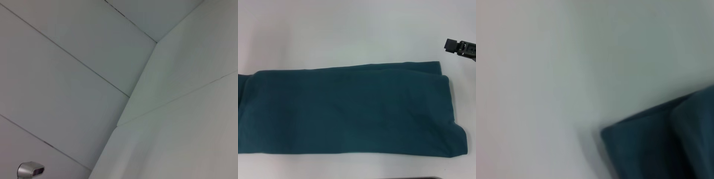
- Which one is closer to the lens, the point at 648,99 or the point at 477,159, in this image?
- the point at 477,159
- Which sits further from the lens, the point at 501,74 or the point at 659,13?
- the point at 659,13
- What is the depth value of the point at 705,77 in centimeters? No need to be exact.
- 26 cm
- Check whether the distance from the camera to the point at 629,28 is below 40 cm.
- yes
